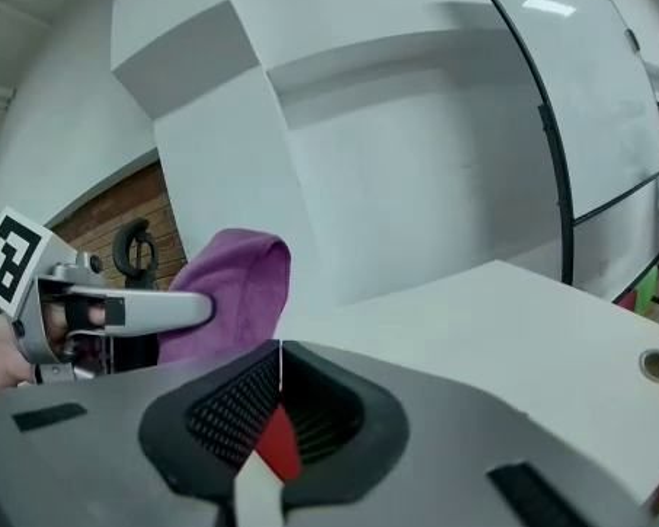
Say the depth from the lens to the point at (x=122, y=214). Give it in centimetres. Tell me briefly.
69.7 centimeters, roughly.
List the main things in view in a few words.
Purple cloth, grippers, white table, pale walls, whiteboard-like panel, black-and-white marker
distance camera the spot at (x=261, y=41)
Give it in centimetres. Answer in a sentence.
The camera is 42.7 centimeters from the spot at (x=261, y=41).
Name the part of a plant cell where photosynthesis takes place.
The chloroplast
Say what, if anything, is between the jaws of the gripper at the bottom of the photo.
A red and white pointed piece
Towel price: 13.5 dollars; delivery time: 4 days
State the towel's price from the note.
The towel's price is 13.5 dollars.
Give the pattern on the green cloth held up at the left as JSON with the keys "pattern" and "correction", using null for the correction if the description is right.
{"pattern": "plain", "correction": "The cloth is purple, not green."}
